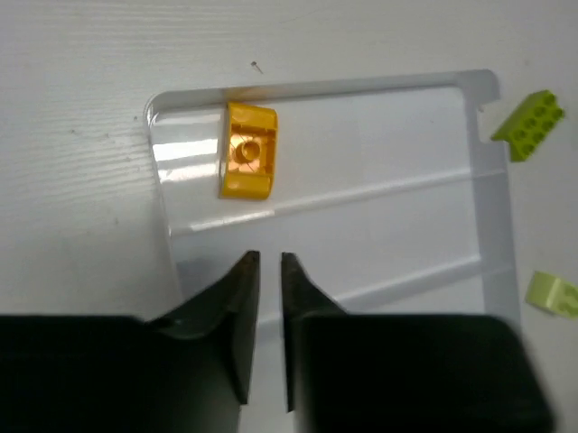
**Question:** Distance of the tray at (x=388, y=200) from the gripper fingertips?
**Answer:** 16.6 cm

